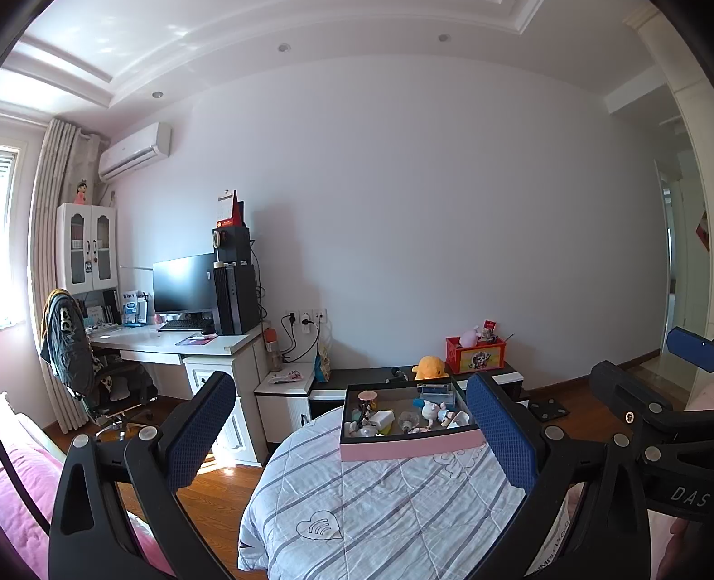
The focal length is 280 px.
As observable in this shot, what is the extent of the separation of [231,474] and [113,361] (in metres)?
0.98

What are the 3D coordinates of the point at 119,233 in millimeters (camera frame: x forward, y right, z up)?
(1745, -2074, 504)

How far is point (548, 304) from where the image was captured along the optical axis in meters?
1.66

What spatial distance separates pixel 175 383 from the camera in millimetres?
1863

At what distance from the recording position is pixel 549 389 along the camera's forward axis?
67.43 inches

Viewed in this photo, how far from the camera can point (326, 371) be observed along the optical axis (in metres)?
1.58

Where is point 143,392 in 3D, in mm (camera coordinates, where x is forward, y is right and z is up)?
(1329, -1380, -664)

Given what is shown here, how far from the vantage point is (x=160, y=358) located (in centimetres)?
119.7

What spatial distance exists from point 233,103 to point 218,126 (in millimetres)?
214

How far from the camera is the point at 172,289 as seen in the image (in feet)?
5.17

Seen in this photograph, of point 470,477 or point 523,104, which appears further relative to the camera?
point 523,104

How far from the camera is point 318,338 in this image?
1.72 meters

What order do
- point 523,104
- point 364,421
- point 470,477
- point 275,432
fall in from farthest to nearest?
point 523,104
point 275,432
point 364,421
point 470,477

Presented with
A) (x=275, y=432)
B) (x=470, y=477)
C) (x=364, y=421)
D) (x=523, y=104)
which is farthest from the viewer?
(x=523, y=104)

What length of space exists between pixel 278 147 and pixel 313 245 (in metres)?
0.73

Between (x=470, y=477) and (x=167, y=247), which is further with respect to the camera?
(x=167, y=247)

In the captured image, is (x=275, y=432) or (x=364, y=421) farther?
(x=275, y=432)

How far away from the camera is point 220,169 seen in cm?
166.4

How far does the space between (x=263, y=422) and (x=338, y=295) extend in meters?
0.89

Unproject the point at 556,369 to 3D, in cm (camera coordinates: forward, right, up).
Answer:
(170.6, 156.5, -61.3)

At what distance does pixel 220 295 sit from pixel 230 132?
1.22m

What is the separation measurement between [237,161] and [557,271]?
239.7 centimetres

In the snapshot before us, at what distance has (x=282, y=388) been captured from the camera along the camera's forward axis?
55.31 inches
